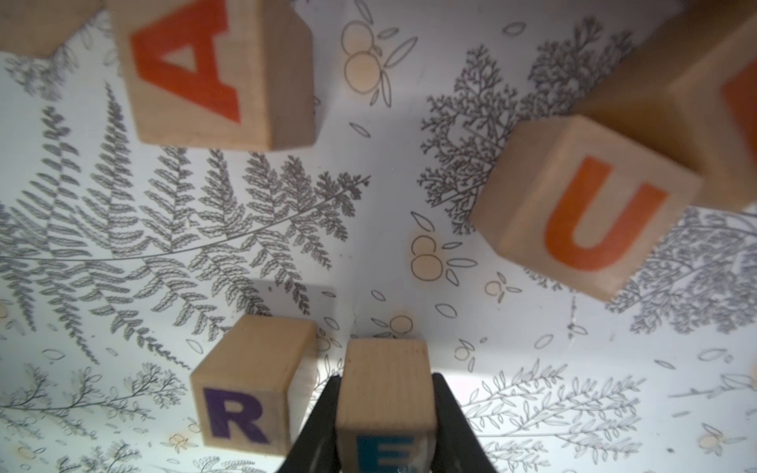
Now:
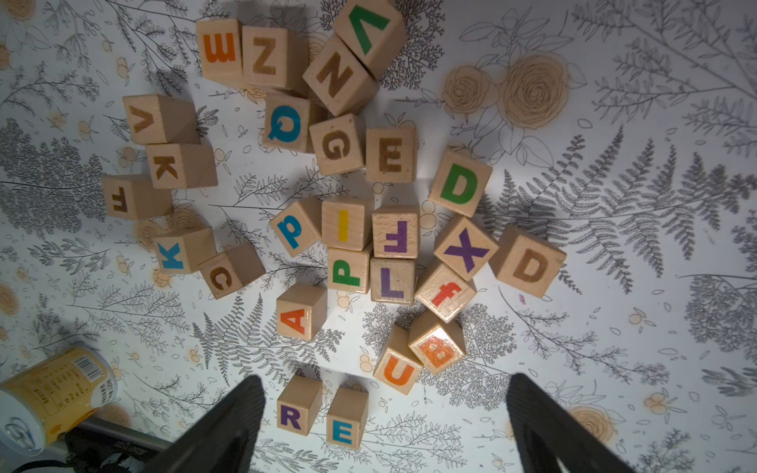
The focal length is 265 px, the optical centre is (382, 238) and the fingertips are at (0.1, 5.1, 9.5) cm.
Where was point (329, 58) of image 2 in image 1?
out of view
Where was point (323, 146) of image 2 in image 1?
out of view
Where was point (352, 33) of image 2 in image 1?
out of view
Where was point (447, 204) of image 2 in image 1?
out of view
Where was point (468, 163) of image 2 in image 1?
out of view
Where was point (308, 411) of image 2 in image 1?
[285, 397]
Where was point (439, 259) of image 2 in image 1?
out of view
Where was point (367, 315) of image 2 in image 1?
[437, 109]
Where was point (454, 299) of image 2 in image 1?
out of view
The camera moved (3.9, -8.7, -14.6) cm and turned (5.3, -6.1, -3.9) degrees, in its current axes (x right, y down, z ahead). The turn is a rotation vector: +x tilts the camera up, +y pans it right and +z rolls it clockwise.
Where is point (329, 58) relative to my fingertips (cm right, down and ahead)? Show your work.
In image 1: out of view, so can't triangulate
Estimated depth ~ 15.3 cm
Right of the camera ~ -3.1 cm
Down from the camera ~ -9.7 cm
Offset = (right, down, depth) - fingertips = (-3.1, -9.7, 15.3) - (0.1, 5.1, 9.5) = (-3.2, -14.8, 5.8) cm
Between the fingers? no
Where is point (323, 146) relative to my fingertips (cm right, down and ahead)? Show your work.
In image 1: out of view, so can't triangulate
Estimated depth ~ 16.6 cm
Right of the camera ~ -3.6 cm
Down from the camera ~ -5.4 cm
Offset = (right, down, depth) - fingertips = (-3.6, -5.4, 16.6) - (0.1, 5.1, 9.5) = (-3.7, -10.5, 7.1) cm
Between the fingers? no
